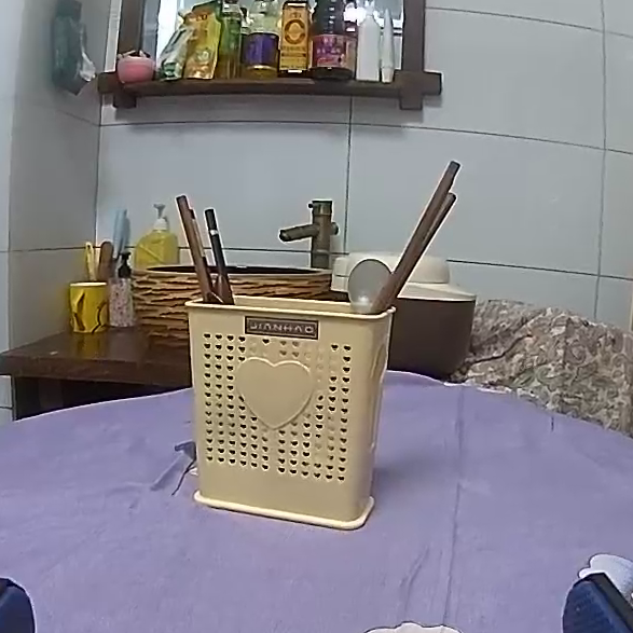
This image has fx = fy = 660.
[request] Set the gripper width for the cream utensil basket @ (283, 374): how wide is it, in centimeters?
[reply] The breadth of the cream utensil basket @ (283, 374) is about 13.4 centimeters.
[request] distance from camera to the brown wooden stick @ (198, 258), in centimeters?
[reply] The brown wooden stick @ (198, 258) is at a depth of 49.2 centimeters.
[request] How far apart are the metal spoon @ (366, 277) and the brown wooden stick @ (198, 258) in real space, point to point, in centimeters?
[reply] The direct distance between the metal spoon @ (366, 277) and the brown wooden stick @ (198, 258) works out to 12.7 centimeters.
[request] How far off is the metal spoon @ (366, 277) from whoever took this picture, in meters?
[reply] The distance from the camera to the metal spoon @ (366, 277) is 0.483 meters.
